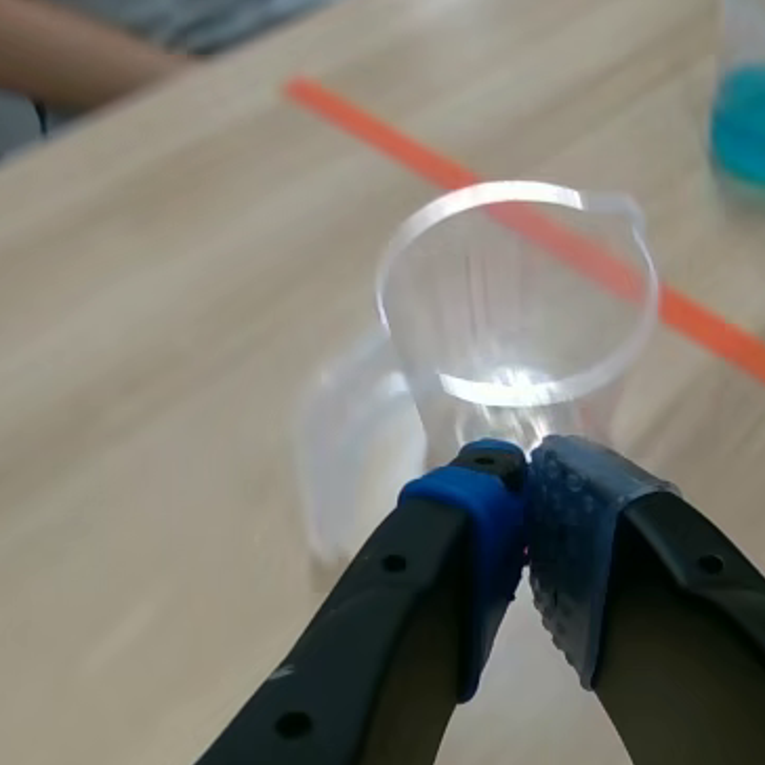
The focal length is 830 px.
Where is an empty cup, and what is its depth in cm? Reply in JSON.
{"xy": [518, 322], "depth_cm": 34.0}
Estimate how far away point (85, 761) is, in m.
0.272
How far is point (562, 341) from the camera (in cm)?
34.4
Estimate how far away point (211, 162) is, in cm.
47.3
